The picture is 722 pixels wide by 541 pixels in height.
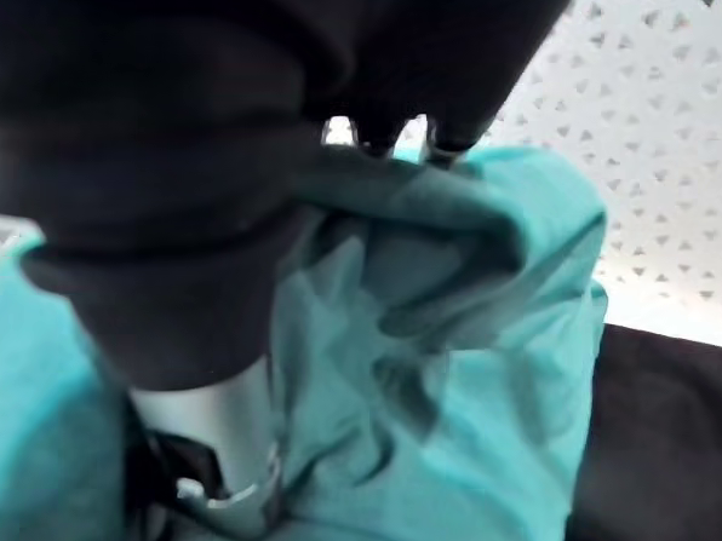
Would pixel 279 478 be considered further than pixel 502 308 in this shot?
No

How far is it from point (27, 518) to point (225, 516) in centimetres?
3.5

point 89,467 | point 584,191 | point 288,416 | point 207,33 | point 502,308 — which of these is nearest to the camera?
point 207,33

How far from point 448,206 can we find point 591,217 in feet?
0.26

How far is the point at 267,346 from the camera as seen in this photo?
0.07 m

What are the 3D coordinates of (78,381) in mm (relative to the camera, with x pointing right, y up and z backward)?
(-56, -22, -71)

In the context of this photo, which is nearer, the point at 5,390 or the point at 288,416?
the point at 5,390

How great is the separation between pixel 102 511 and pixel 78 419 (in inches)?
0.80

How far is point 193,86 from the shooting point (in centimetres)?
4.3

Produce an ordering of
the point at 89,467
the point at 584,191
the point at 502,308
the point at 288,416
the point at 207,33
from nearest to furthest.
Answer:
the point at 207,33 < the point at 89,467 < the point at 288,416 < the point at 502,308 < the point at 584,191

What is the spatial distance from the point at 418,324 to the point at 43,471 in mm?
96

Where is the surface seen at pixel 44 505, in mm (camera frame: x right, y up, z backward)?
(-60, -44, -66)

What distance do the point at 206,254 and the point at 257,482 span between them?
0.05 metres

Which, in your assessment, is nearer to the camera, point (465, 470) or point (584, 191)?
point (465, 470)

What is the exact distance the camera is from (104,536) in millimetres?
70

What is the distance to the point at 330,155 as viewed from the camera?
0.332 ft

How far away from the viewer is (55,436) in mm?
68

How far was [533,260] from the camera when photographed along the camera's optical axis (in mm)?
123

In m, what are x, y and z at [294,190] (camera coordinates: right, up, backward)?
(-0.017, 0.021, -0.097)

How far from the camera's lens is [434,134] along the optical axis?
98 millimetres

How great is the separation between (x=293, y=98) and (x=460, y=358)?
0.10m

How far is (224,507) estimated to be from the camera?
0.07 metres

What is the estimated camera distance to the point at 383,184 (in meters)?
0.10
